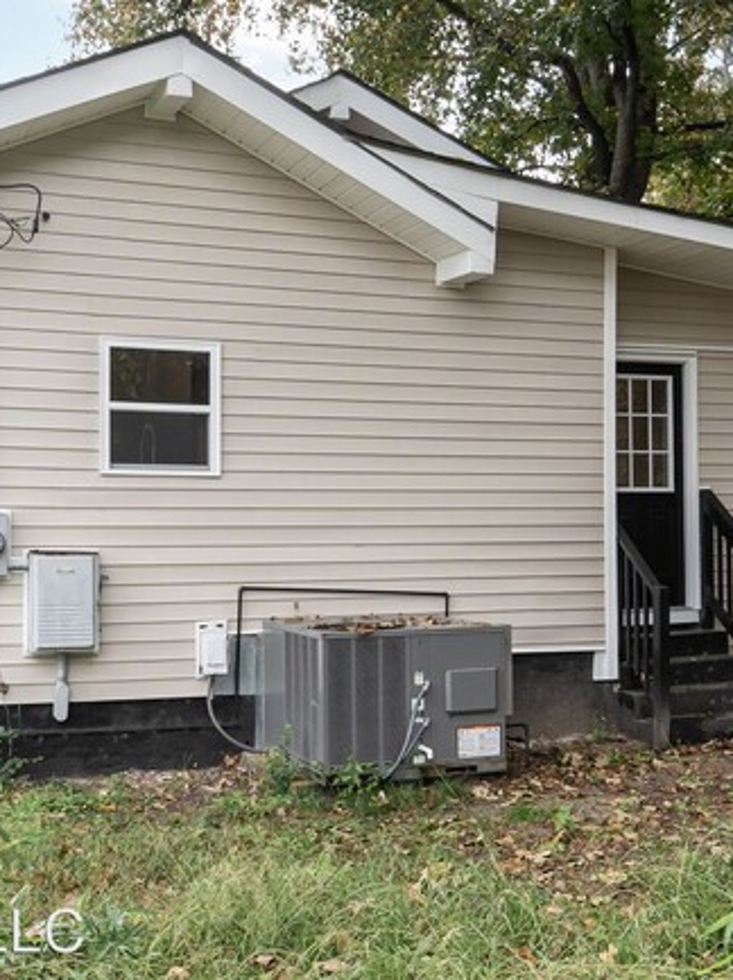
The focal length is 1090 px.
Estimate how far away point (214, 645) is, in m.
6.582
